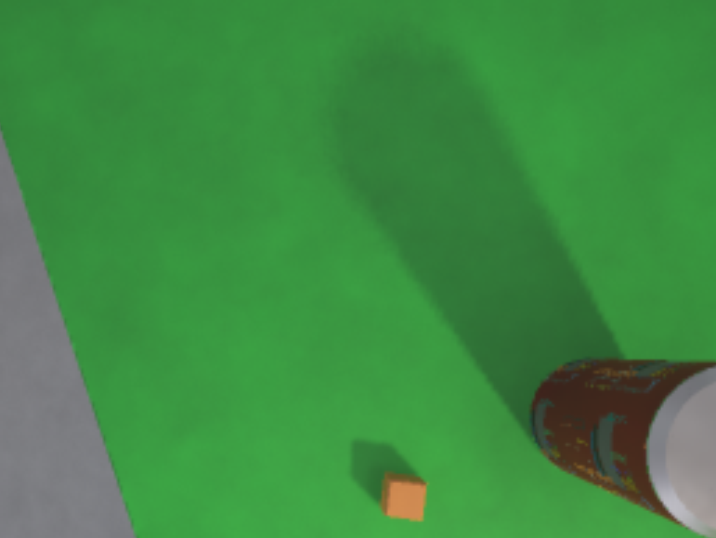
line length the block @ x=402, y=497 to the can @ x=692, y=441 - 0.141 m
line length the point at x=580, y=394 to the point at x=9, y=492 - 0.975 m
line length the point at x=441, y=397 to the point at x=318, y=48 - 0.212 m
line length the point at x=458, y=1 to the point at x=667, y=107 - 0.129 m
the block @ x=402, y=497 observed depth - 0.312 m
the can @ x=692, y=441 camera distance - 0.226 m
